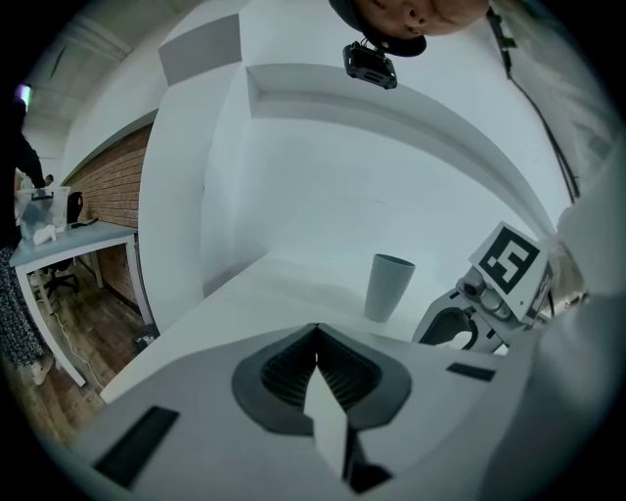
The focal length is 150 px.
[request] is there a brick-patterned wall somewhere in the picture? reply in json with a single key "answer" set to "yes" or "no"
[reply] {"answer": "yes"}
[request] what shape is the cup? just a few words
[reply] tapered cylinder, wider at the top
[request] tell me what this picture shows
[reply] a fisheye view from a gripper over a white table with a grayish-green cup and a second gripper on it, with people and a desk also in view.
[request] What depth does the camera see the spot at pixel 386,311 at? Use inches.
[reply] That's 9.5 in.
